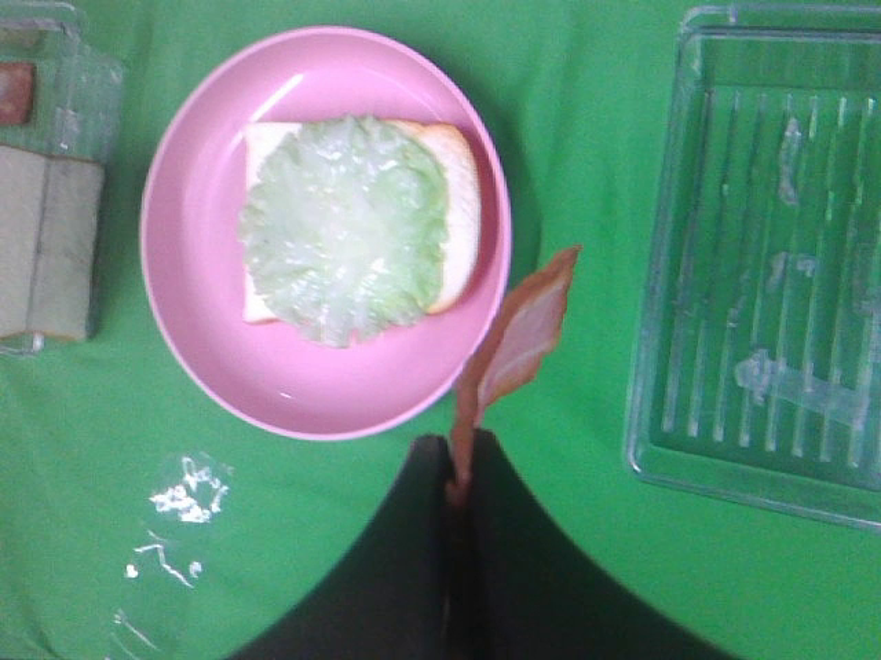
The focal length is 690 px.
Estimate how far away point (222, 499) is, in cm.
39.8
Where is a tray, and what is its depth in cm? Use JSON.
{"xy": [771, 261], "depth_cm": 31.4}
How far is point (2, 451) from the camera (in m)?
0.45
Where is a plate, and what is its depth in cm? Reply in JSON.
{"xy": [179, 234], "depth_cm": 39.0}
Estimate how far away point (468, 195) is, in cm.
33.0
